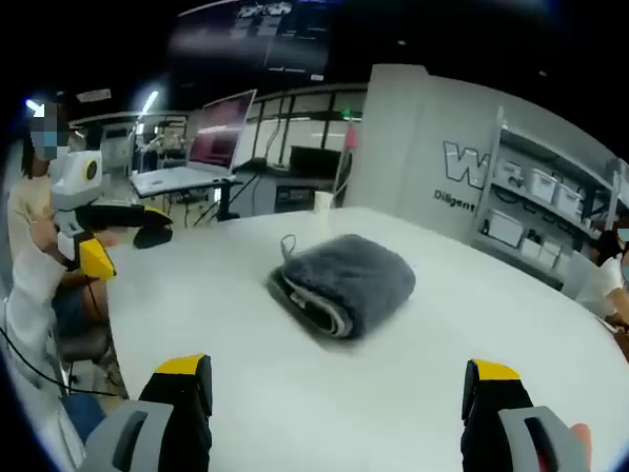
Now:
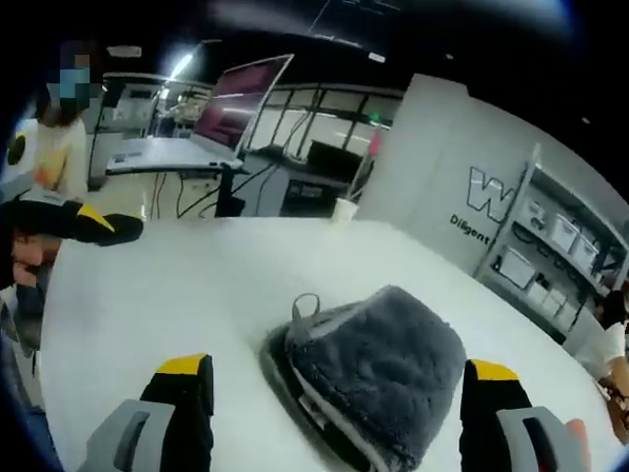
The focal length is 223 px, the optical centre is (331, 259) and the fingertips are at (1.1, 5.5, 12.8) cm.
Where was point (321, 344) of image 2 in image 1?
[297, 261]
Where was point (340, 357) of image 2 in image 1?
[311, 267]
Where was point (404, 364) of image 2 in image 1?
[356, 270]
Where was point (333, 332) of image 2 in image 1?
[305, 255]
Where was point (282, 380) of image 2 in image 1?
[281, 290]
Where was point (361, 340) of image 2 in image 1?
[326, 260]
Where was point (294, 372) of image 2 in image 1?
[286, 281]
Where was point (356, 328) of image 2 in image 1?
[322, 254]
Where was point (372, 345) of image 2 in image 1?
[333, 262]
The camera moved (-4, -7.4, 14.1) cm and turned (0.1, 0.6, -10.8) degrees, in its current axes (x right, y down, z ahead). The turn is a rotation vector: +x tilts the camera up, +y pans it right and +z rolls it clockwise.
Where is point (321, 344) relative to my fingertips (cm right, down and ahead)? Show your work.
Match in image 1: (297, 261)
Lens distortion: small
Without the rotation = (297, 261) rotated by (-0.1, -0.6, 10.8) degrees = (295, 255)
Shift in y = 255 - 344 = -89 px
Pixels from centre = 255 - 259 = -4 px
Depth = (focal length * move down - pixels from centre * move ahead) / shift = (223 * (-7.4) - (-4) * 14.1) / (-89) = (-1650.2 - (-56.4)) / (-89) = -1593.8 / (-89) = 17.9 cm
Right of the camera ≈ -0.9 cm
Down from the camera ≈ 7.1 cm
Offset = (right, down, depth) - fingertips = (-0.9, 7.1, 17.9) - (1.1, 5.5, 12.8) = (-2.0, 1.6, 5.1) cm
Would the fingertips close on that exact spot? no
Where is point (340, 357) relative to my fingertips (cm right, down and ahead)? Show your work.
Match in image 1: (311, 267)
Lens distortion: small
Without the rotation = (311, 267) rotated by (-0.1, -0.6, 10.8) degrees = (307, 263)
Shift in y = 263 - 357 = -94 px
Pixels from centre = 263 - 259 = 4 px
Depth = (focal length * move down - pixels from centre * move ahead) / shift = (223 * (-7.4) - 4 * 14.1) / (-94) = (-1650.2 - 56.4) / (-94) = -1706.6 / (-94) = 18.2 cm
Right of the camera ≈ 0.8 cm
Down from the camera ≈ 8.6 cm
Offset = (right, down, depth) - fingertips = (0.8, 8.6, 18.2) - (1.1, 5.5, 12.8) = (-0.3, 3.1, 5.4) cm
Would the fingertips close on that exact spot? no
